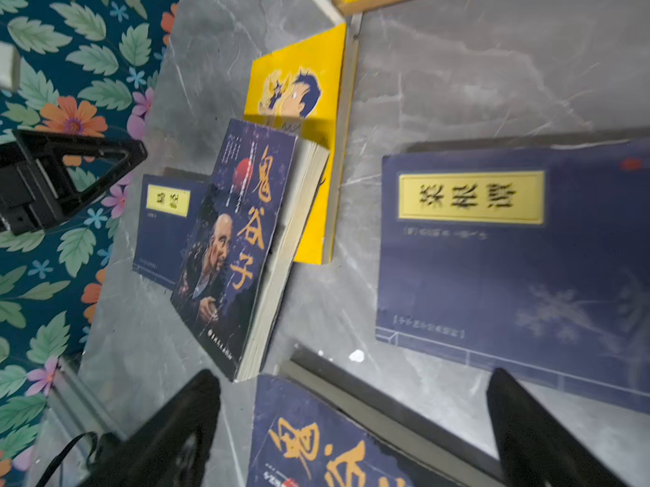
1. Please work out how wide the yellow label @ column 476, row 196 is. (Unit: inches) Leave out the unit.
1.2
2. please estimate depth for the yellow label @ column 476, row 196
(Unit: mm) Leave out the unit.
208
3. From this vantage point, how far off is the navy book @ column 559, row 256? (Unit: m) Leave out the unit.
0.182
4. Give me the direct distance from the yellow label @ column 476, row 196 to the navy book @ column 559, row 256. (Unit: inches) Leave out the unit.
2.2
